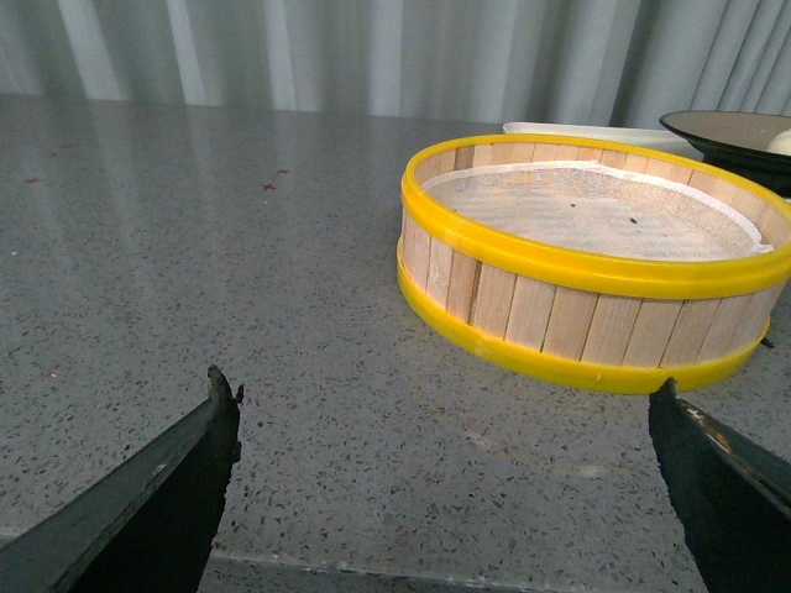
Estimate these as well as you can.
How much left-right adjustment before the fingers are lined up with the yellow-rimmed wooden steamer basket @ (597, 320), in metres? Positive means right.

0.076

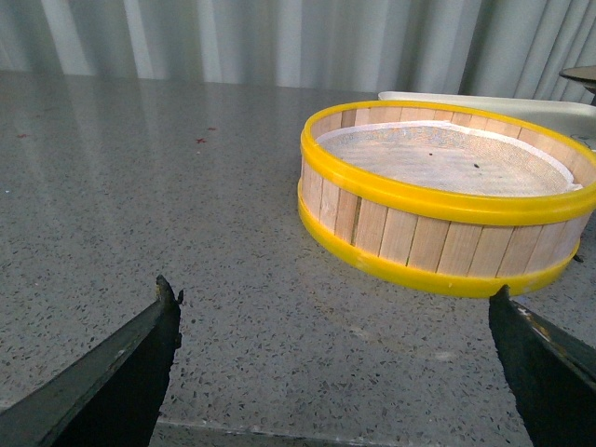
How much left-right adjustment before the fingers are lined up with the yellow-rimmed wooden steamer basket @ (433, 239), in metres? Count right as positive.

0.067

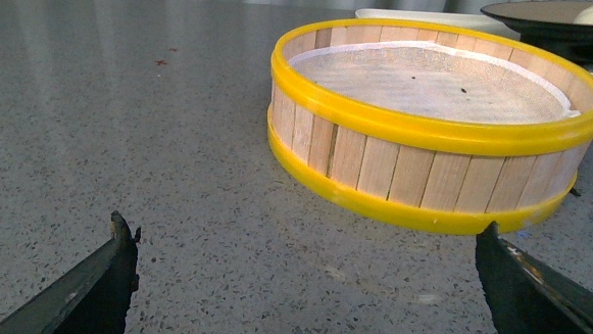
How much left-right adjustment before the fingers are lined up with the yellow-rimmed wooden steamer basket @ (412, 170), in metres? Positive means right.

0.066

